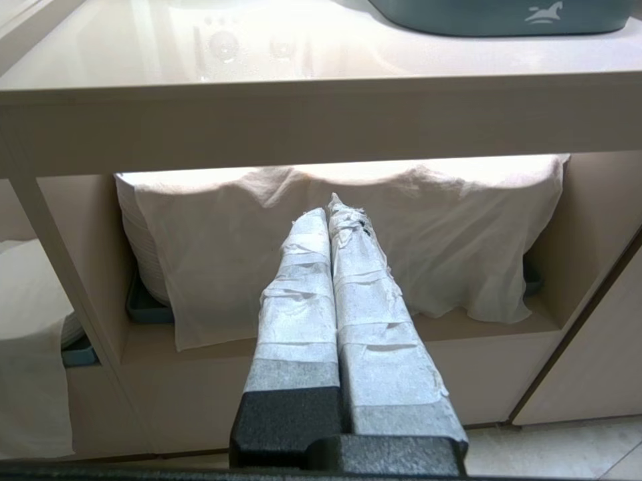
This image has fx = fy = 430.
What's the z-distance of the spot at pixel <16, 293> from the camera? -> Approx. 73.1 cm
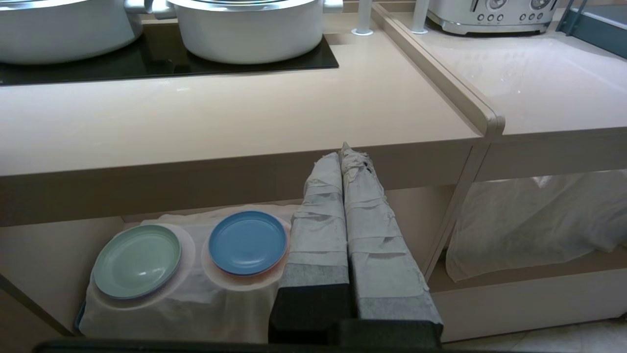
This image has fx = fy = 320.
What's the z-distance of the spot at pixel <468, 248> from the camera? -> Approx. 83.5 cm
